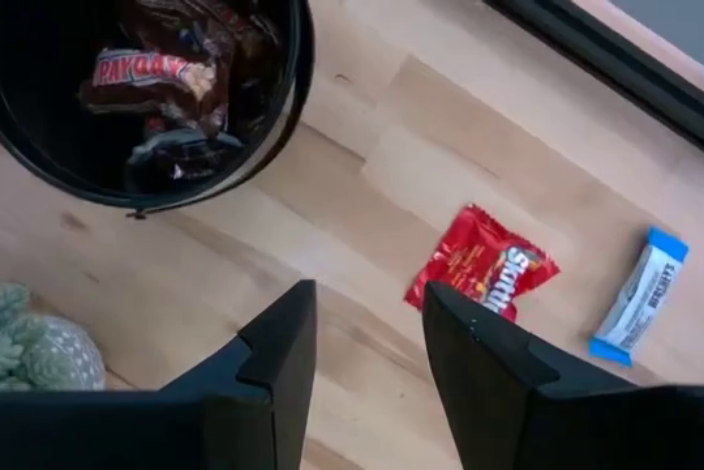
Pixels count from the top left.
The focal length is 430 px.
> to point at the black bucket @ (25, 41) how must the gripper move in left right and up down
Spell it out.
sixteen centimetres to the left, seven centimetres up
> What distance along the pointing axis separates the jaws from the red candy? Spell it out.
sixteen centimetres
> For this image, determine the depth of the black bucket. Spell it out.
twenty centimetres
> Quick one: lateral offset from the jaws to the red candy? Spell it out.
nine centimetres to the right
